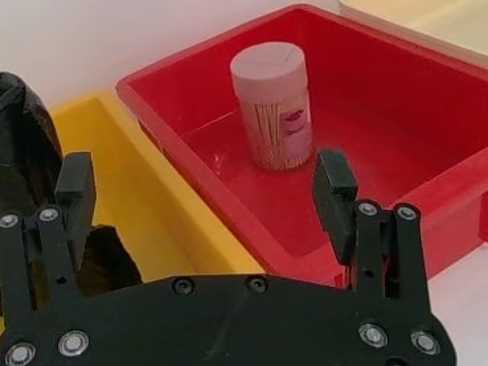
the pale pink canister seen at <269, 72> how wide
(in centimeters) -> about 4.6 centimeters
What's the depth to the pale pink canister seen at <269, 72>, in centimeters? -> about 34.6 centimeters
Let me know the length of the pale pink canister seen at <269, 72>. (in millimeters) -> about 91 millimeters
